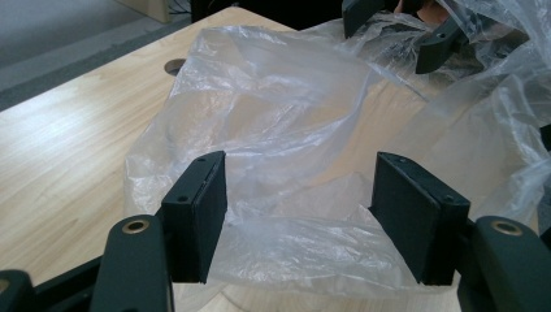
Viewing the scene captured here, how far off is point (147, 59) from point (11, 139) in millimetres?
208

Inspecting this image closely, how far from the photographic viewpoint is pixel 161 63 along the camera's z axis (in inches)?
17.20

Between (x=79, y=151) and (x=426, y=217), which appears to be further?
(x=79, y=151)

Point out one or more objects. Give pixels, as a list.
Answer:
- bag [286, 130]

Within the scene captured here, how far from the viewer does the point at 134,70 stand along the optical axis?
0.415 metres

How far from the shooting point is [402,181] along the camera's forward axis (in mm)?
84

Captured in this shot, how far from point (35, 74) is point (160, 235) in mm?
1737

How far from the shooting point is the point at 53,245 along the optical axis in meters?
0.243

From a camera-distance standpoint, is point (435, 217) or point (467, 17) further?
point (467, 17)

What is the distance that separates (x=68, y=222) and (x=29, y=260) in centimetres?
3.8

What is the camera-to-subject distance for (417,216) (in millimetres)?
76

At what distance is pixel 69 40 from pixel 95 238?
1.768 meters

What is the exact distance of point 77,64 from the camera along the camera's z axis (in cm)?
142.3

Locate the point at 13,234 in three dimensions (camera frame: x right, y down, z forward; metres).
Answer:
(-0.228, 0.068, 0.244)

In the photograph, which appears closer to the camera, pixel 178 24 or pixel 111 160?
pixel 111 160

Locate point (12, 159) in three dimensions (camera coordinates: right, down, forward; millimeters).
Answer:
(-274, 3, 291)

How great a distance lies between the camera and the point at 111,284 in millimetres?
50

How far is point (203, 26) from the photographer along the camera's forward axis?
52.9 centimetres
